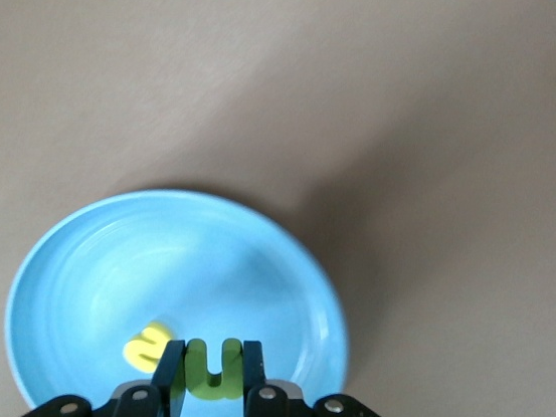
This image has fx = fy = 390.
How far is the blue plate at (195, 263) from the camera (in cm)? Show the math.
Real size ≈ 18.2 cm
Opposite edges: (8, 300), (335, 294)
Size in pixels = √((335 - 8)² + (300 - 294)²) = 327 px
Distance = focal length · real size / size in pixels = 390 · 18.2 / 327 = 21.7 cm
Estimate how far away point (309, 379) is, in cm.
23.6
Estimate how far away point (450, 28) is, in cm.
19.4
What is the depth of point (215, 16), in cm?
19.9
